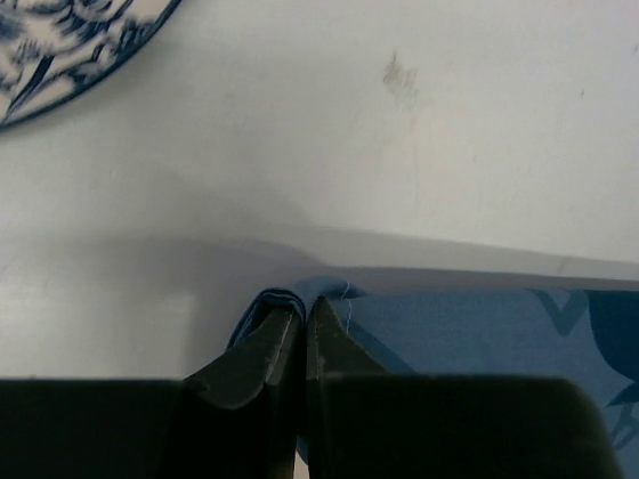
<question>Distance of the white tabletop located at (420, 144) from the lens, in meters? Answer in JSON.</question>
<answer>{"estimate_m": 0.196}</answer>
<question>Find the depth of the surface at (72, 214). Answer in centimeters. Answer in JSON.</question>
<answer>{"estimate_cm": 15.5}</answer>
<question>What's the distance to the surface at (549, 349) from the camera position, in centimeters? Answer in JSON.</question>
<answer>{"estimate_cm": 21.0}</answer>
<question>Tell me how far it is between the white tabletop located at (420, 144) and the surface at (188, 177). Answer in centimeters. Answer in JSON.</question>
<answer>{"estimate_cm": 9.9}</answer>
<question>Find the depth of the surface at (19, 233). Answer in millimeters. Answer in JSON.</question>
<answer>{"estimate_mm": 151}</answer>
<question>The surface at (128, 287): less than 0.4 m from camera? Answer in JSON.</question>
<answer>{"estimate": true}</answer>
